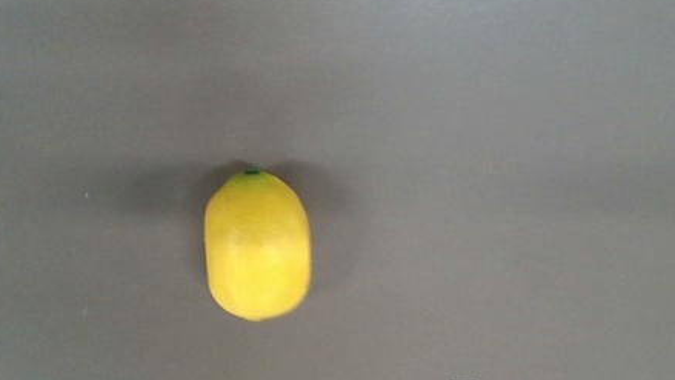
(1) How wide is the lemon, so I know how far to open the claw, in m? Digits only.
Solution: 0.06
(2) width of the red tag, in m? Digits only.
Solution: not found
